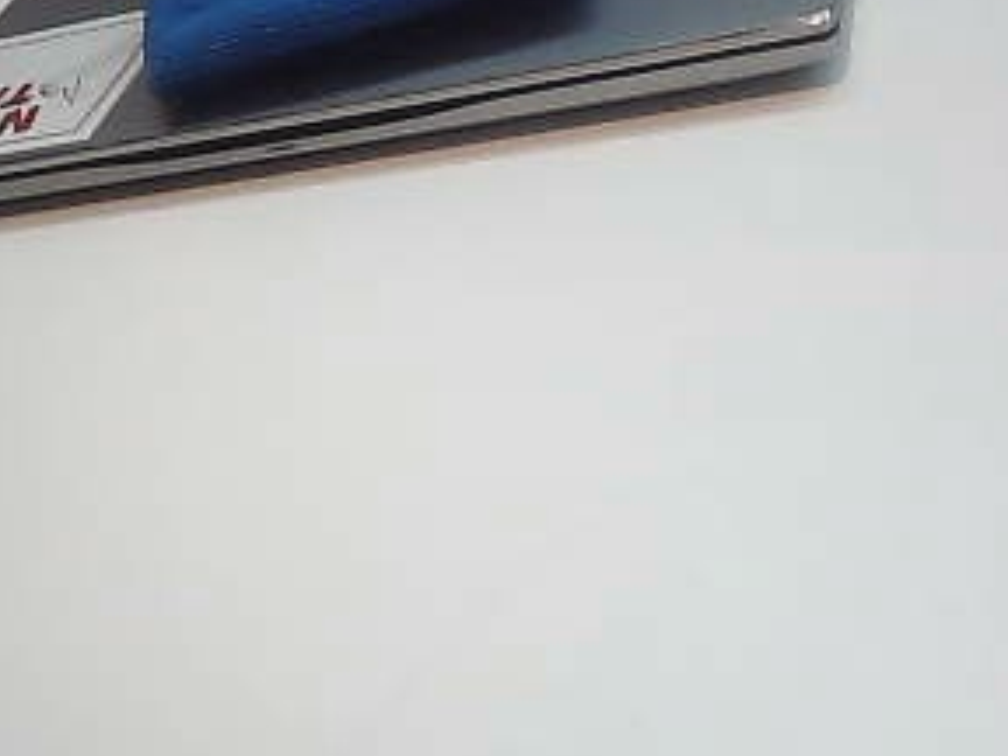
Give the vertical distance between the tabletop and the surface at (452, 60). roughly 19 mm
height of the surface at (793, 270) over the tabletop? roughly 0 mm
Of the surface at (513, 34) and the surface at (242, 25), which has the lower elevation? the surface at (513, 34)
